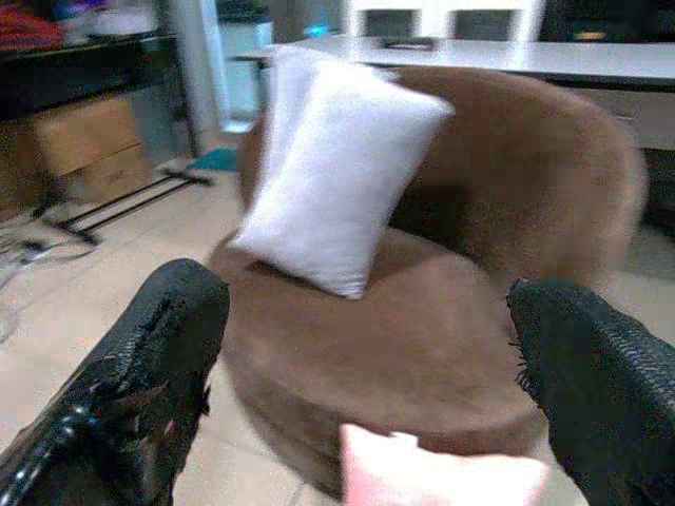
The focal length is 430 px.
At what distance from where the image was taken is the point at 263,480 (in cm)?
92.7

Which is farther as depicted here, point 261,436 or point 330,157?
point 261,436

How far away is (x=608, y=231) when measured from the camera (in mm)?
627

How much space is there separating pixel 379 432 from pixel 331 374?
11.2cm

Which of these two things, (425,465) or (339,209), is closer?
(425,465)

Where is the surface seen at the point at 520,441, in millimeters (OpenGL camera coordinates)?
(286, -306, -674)

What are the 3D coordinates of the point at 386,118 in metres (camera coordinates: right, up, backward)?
(0.085, 0.234, -0.773)

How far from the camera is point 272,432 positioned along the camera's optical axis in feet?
2.858

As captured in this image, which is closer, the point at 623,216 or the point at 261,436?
the point at 623,216

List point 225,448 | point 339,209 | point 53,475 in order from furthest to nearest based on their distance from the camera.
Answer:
point 225,448
point 339,209
point 53,475

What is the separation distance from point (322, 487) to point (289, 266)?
0.474 m

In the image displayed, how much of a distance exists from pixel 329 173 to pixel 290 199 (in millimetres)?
88

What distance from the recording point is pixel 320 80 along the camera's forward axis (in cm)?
82.9

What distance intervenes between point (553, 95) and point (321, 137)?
495 mm

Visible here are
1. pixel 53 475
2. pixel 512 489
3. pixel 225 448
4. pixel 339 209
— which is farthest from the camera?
pixel 225 448

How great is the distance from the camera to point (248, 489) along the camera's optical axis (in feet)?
2.989

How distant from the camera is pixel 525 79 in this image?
93.8 centimetres

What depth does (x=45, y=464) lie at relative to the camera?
117 mm

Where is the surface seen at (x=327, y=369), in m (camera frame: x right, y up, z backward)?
(-0.019, -0.195, -0.685)

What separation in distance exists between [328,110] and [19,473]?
75.3cm

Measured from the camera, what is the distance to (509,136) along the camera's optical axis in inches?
34.89

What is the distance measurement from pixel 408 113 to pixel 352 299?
1.175ft

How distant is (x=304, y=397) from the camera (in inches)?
27.17
